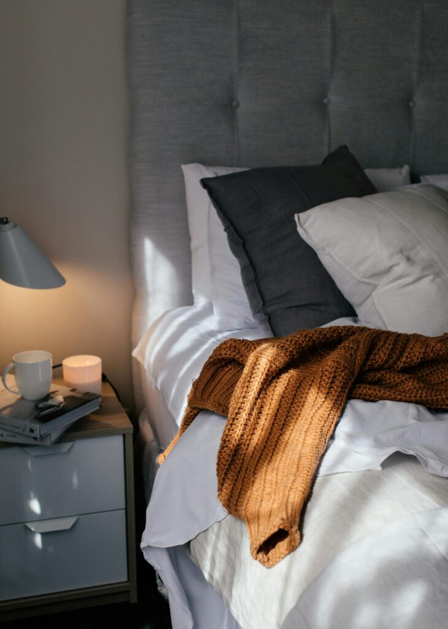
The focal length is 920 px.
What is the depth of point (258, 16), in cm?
252.5
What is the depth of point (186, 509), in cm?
175.3
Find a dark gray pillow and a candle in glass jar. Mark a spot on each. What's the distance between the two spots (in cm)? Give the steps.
Dark gray pillow: pixel (278, 238), depth ≈ 218.2 cm
Candle in glass jar: pixel (83, 373), depth ≈ 236.7 cm
Gap in the image plane ≈ 59.0 cm
Depth gap = 236.7 - 218.2 = 18.5 cm
Total distance = √(gap in the image plane² + depth gap²) = √(59.0² + 18.5²) = 61.8 cm
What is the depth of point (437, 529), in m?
1.470
